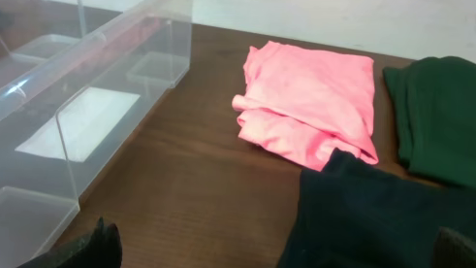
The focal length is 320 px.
Give me the range from the camera to the green garment located at (466, 140). Use centimetres.
Answer: 34.0
vertical distance from gripper axis to the black garment located at (352, 267) (end-effector frame)? Use centimetres. Use signs: + is down.
Answer: 10.5
Sideways adjustment for the black garment located at (352, 267)? Use centimetres. Use signs: + is right.
Answer: 5.4
If the hand keeps moving straight where it points, how far until the fingertips are level with the black garment located at (352, 267)? Use centimetres.
Answer: 9.1
Should the end effector go left or right so it's aligned with the green garment located at (466, 140)?
Answer: right
